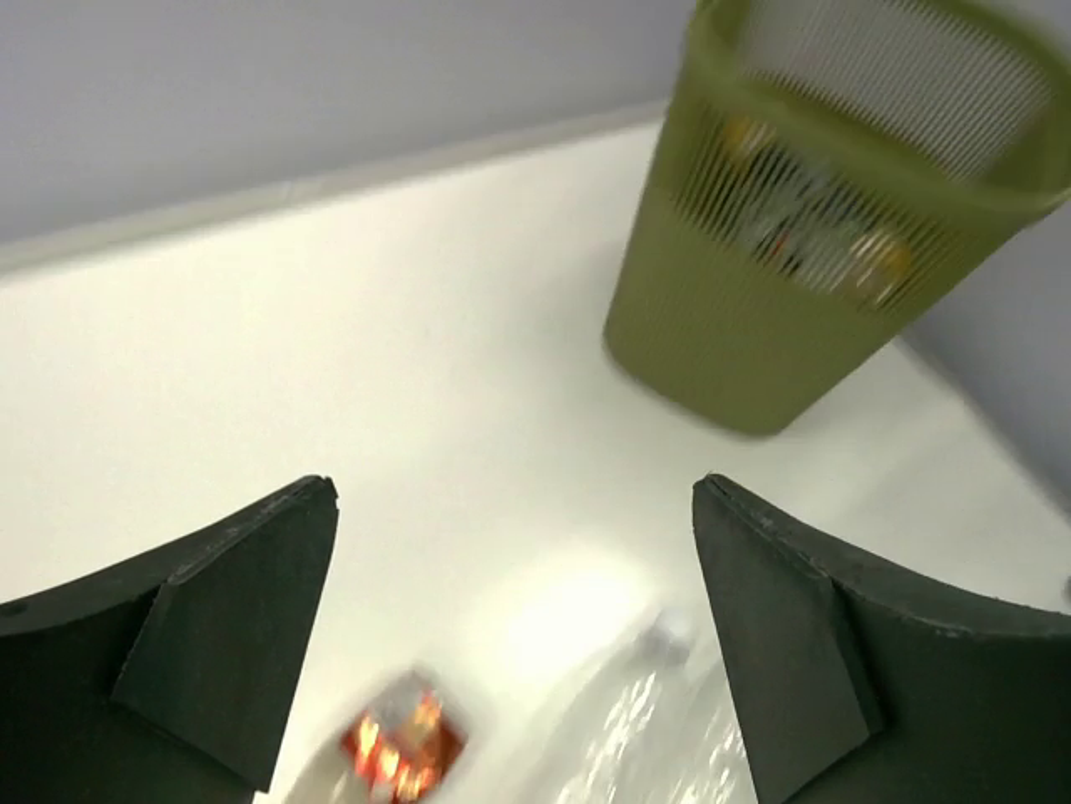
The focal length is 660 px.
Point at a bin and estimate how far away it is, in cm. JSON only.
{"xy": [854, 149], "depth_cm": 32.6}
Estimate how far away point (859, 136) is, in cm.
53.7
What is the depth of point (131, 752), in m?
0.08
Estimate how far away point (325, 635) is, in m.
0.44
